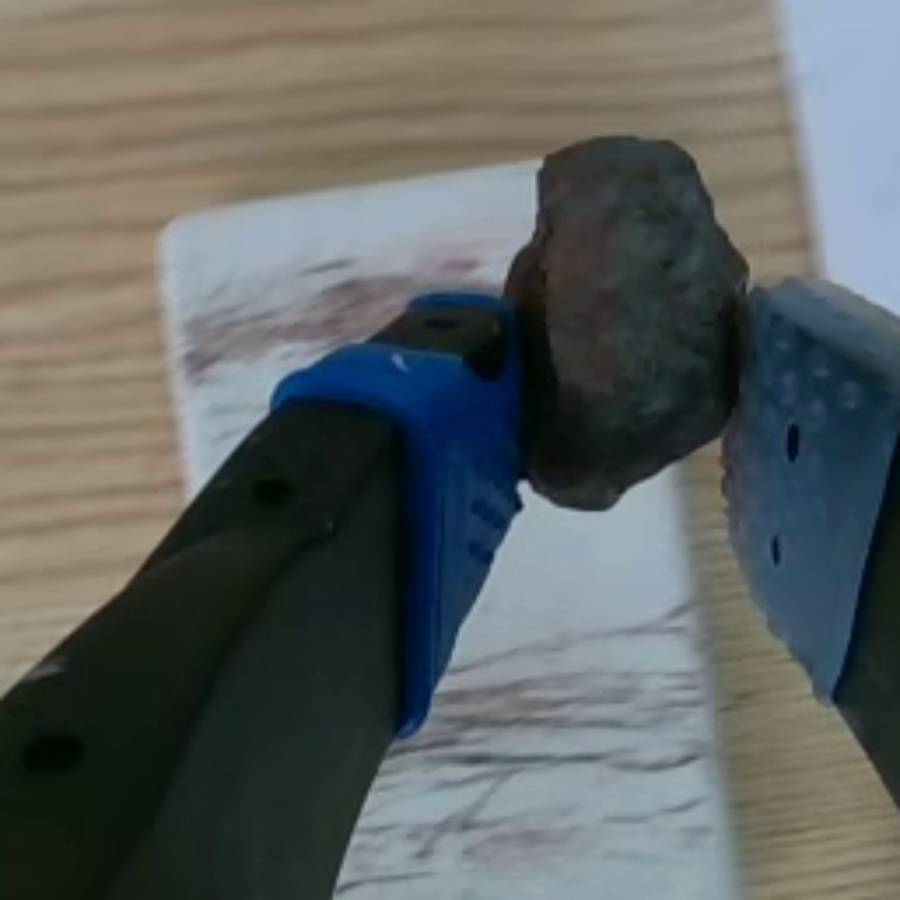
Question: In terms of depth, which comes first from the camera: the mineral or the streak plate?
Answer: mineral

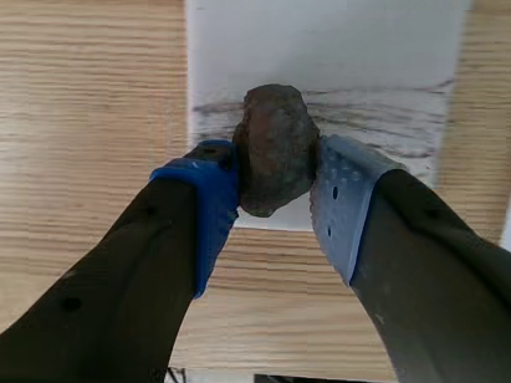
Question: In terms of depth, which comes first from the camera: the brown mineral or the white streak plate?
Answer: white streak plate

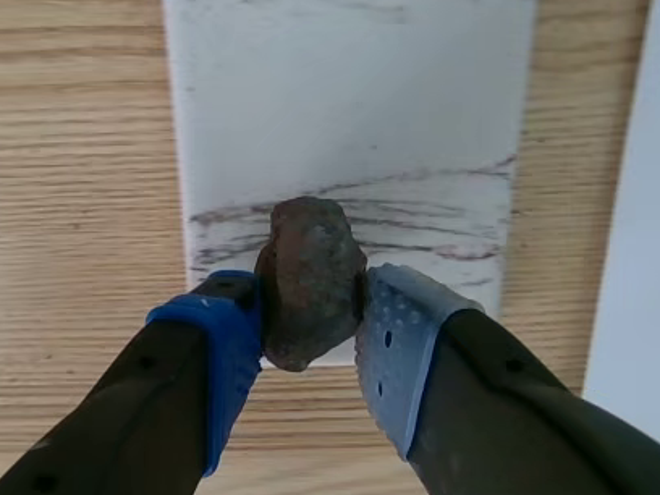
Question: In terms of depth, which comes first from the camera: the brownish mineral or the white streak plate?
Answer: white streak plate

